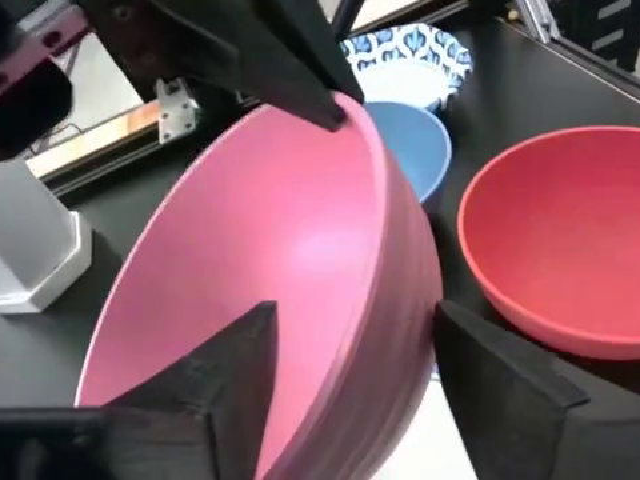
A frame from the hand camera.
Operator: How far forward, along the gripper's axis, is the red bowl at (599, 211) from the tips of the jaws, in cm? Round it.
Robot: 19cm in the pointing direction.
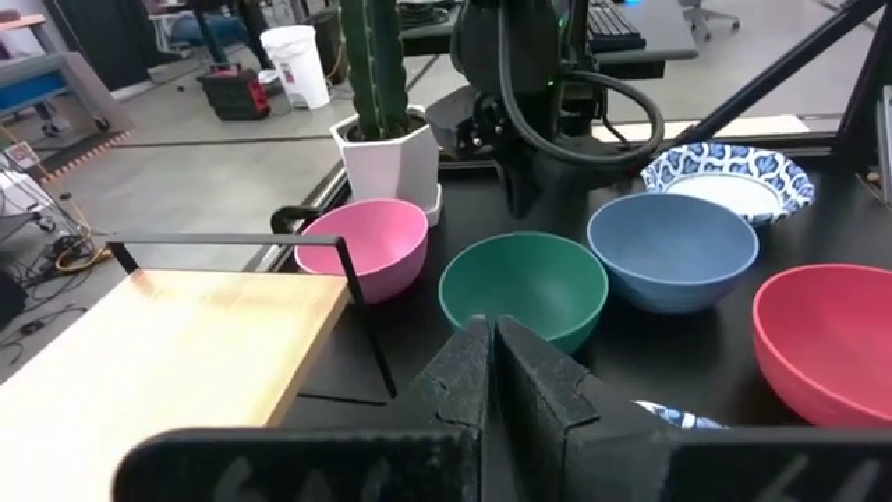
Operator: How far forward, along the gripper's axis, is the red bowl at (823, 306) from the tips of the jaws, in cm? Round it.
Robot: 24cm in the pointing direction.
